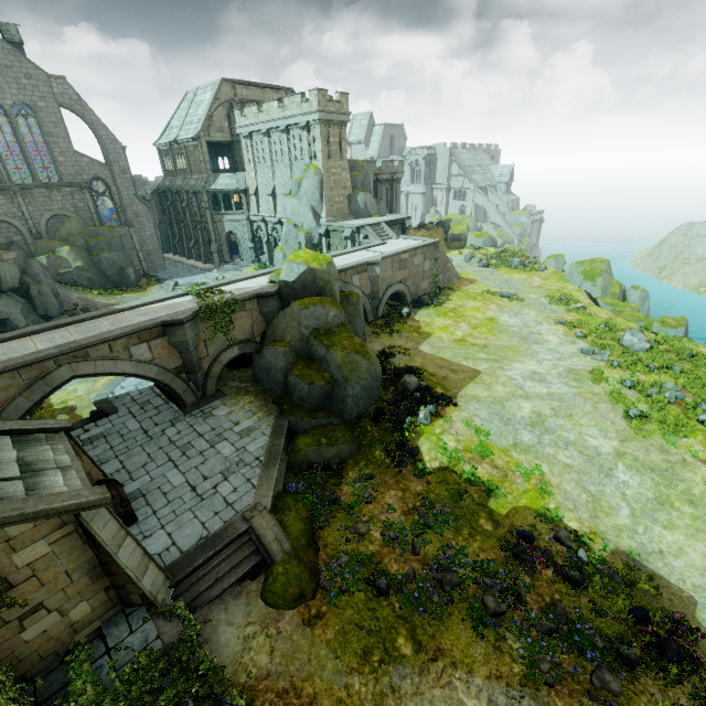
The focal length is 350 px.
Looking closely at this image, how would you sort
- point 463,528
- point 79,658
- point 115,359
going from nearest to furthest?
point 79,658
point 463,528
point 115,359

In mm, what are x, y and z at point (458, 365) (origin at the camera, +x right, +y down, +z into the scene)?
(6332, 763, 21219)

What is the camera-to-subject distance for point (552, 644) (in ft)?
32.1

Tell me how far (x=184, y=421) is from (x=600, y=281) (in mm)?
36249

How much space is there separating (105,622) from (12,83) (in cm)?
4673

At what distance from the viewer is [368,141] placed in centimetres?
7556

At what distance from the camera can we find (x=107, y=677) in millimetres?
8617

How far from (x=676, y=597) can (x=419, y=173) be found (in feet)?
252

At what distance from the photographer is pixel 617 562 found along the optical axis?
11852mm

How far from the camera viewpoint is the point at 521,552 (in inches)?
462

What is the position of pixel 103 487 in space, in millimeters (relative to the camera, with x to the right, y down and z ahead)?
(-6321, 3390, 8930)

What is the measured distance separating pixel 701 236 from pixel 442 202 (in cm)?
4150

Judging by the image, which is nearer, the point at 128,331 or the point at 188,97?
the point at 128,331

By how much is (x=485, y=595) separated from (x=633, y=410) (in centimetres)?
1159

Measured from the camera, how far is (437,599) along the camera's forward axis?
428 inches

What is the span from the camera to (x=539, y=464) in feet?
48.8

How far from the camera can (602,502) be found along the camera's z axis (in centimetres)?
1356

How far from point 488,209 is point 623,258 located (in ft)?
125

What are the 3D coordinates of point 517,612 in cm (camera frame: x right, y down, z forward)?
(493, 777, 1055)

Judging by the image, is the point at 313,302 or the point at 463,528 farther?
the point at 313,302

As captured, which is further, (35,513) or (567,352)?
(567,352)

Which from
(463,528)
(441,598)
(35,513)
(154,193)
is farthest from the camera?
(154,193)

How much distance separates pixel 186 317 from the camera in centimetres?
1669
